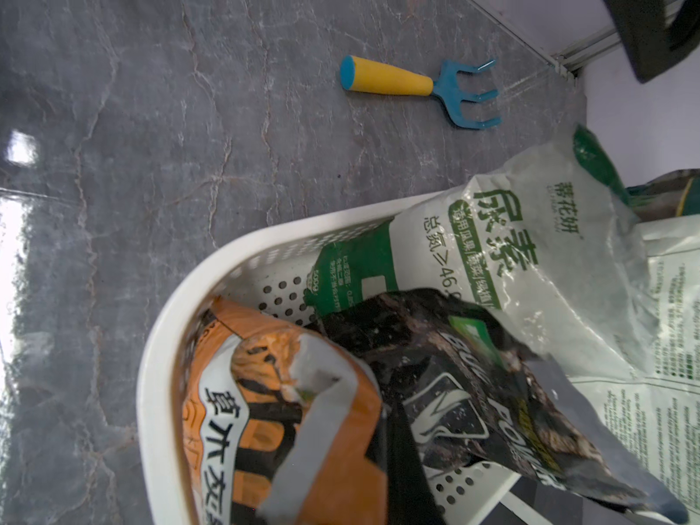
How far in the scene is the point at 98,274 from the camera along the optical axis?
19.7cm

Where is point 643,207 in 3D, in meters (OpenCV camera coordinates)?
(0.184, -0.032, 0.165)

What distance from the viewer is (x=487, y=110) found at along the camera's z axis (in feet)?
1.196

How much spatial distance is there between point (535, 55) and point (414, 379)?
51.2cm

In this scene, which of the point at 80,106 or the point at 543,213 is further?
the point at 80,106

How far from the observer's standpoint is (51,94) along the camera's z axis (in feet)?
0.615

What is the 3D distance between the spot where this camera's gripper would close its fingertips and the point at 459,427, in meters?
0.092

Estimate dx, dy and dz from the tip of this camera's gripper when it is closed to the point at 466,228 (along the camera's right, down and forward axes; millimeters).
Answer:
(44, -63, 36)

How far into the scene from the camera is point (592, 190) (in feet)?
0.358

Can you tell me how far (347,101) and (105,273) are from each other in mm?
221

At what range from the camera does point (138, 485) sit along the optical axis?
20.6 cm

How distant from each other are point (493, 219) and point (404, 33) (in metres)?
0.272

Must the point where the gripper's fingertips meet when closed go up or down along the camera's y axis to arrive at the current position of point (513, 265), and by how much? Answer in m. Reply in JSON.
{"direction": "up", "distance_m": 0.047}

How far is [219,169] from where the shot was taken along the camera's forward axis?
0.226 m

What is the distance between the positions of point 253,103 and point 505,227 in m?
0.208

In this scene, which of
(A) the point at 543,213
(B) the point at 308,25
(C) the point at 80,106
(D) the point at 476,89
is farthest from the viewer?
(D) the point at 476,89

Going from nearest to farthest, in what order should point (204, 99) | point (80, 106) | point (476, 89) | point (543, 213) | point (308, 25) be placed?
point (543, 213) < point (80, 106) < point (204, 99) < point (308, 25) < point (476, 89)

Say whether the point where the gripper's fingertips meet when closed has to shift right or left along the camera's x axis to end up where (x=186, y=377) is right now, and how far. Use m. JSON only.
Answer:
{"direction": "left", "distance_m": 0.080}

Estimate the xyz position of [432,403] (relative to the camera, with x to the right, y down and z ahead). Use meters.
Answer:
(0.044, 0.069, 0.153)

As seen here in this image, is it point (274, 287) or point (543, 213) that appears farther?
point (274, 287)

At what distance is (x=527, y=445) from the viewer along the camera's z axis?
0.422ft

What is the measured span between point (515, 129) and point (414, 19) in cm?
19.8

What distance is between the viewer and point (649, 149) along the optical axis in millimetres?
407

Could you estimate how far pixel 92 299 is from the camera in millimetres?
196

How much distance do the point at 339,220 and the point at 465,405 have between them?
0.116m

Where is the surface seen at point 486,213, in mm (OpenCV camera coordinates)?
(63, -21, 129)
